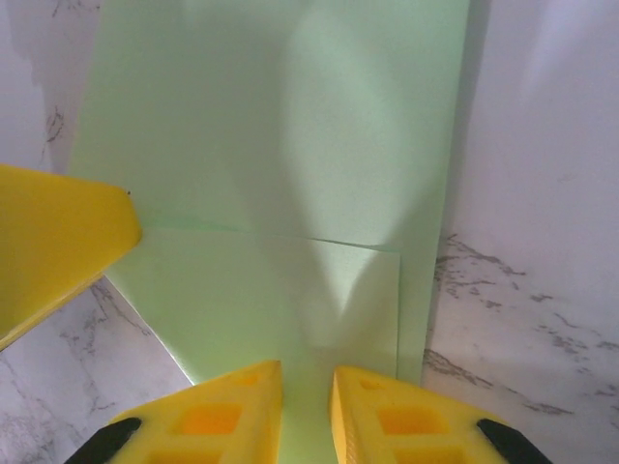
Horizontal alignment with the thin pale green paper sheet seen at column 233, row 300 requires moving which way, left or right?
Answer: left
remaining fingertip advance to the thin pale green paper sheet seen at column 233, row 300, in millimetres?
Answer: 15 millimetres or so.
